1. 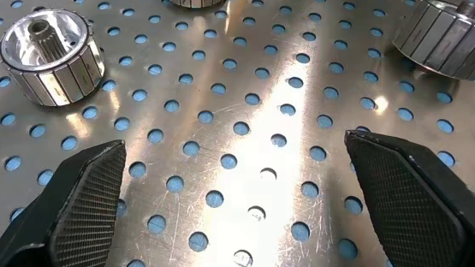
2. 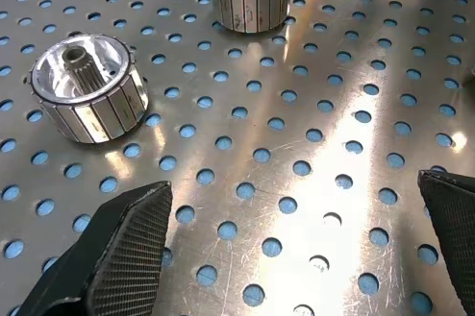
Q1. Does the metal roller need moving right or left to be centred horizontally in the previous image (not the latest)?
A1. right

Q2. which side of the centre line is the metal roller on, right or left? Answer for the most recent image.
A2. left

